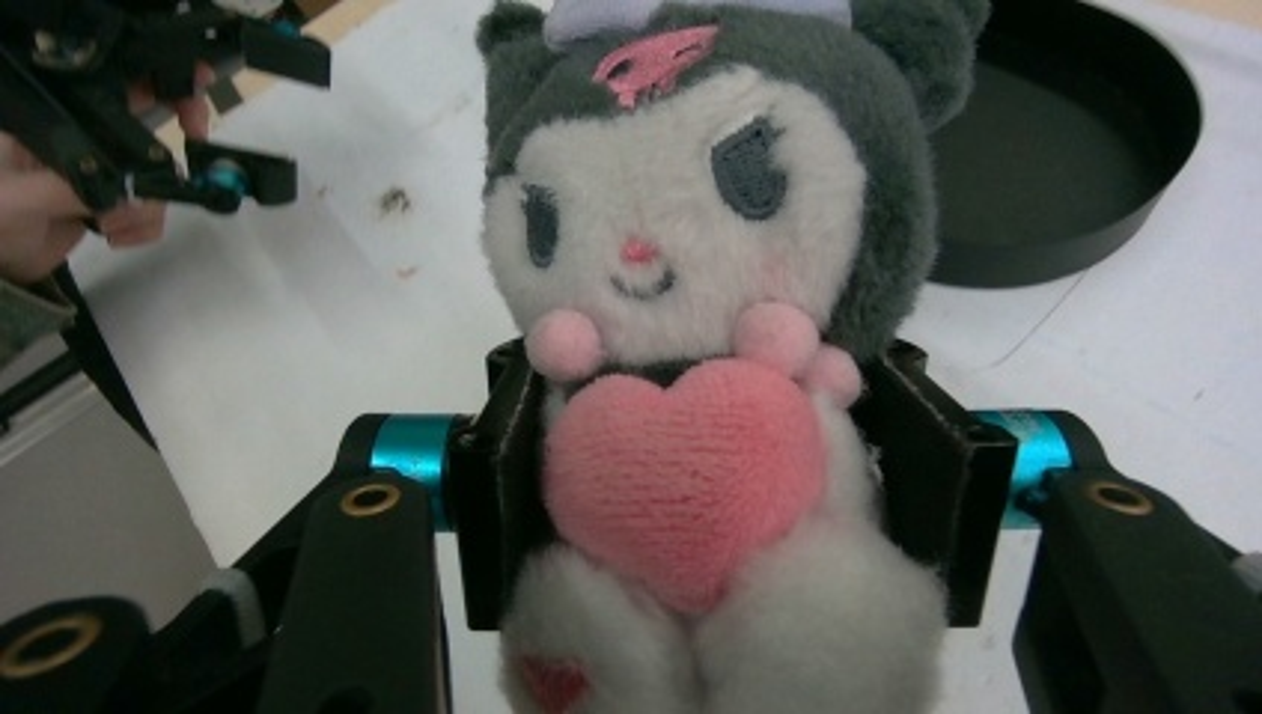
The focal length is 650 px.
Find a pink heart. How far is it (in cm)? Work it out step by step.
Pixel: (686, 465)
Edges: (590, 555), (773, 372)
Apparent span = √((773 − 590)² + (555 − 372)²) = 259 px
Physical span ≈ 2.9 cm
Distance from the camera = focal length × physical span / apparent span = 650 × 2.9 / 259 = 7.3 cm
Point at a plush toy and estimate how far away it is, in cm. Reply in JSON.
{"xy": [706, 233], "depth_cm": 7.7}
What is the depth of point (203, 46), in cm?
30.4
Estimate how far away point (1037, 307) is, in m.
0.256
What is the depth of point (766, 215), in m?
0.077
